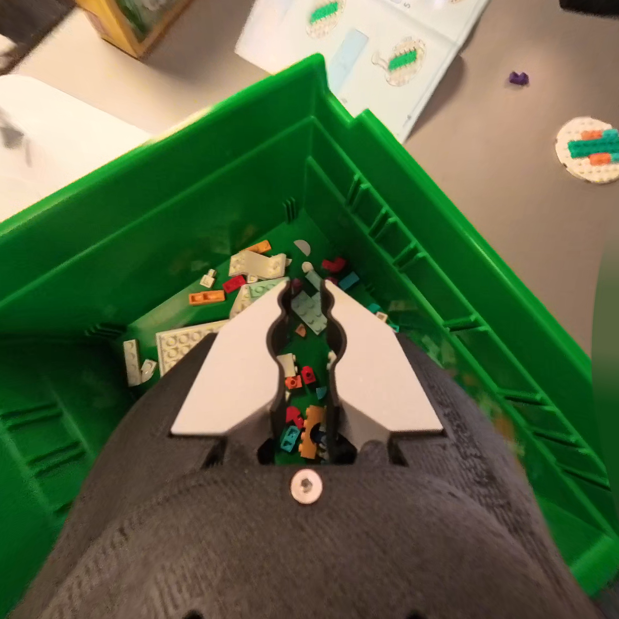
Is the mint plate at (309, 309) more distant from the camera than 40 cm?
A: Yes
B: No
=> B
Is the white plate at (177, 345) more distant from the camera than 10 cm?
A: Yes
B: No
=> A
Is the orange plate at (206, 297) more distant from the camera than 10 cm?
A: Yes
B: No
=> A
Is the round white baseplate at (580, 168) more distant from the camera than 15 cm?
A: Yes
B: No
=> A
Is the green bin at (201, 187) more distant from the camera than 6 cm?
A: No
B: Yes
=> B
Is the booklet at (361, 43) more distant from the camera than 10 cm?
A: Yes
B: No
=> A
